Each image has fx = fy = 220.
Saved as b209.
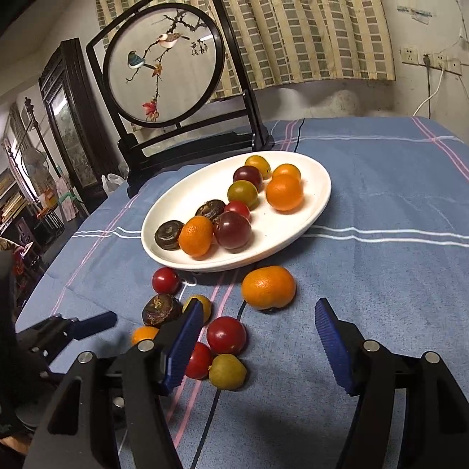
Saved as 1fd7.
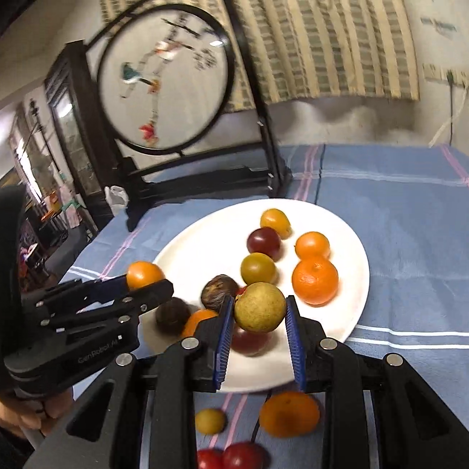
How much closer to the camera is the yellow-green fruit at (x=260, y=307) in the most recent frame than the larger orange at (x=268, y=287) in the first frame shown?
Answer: 2.3 inches
